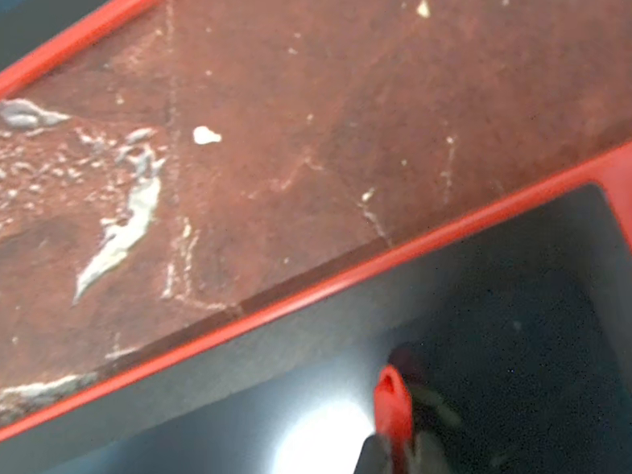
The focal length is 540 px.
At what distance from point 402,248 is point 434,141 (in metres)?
0.019

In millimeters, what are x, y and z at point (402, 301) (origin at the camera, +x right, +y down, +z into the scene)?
(16, 10, 100)

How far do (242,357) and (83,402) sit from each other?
0.137 feet

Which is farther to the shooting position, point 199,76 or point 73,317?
point 73,317

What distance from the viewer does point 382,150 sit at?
0.098 m

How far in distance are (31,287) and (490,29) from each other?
0.113 meters

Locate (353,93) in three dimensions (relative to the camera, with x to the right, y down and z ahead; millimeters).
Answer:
(7, -25, 97)

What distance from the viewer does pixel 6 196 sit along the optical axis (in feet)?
0.436

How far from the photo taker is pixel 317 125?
0.101 metres

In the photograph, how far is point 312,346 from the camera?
110 mm

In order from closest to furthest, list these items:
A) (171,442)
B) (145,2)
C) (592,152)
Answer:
(592,152), (145,2), (171,442)

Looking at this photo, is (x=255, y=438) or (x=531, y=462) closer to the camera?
(x=531, y=462)

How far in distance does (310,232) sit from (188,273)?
2.9cm

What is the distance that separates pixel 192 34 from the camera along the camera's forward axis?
10.6 cm

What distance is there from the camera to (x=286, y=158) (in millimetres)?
105

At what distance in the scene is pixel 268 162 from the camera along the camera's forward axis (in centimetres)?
10.7

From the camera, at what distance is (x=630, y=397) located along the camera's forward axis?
0.291ft

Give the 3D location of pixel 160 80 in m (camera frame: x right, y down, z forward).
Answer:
(-0.030, -0.030, 0.111)

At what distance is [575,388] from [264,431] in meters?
0.061

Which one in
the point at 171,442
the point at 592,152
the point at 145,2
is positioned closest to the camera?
the point at 592,152

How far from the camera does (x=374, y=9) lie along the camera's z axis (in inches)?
3.62

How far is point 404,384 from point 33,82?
0.097 meters
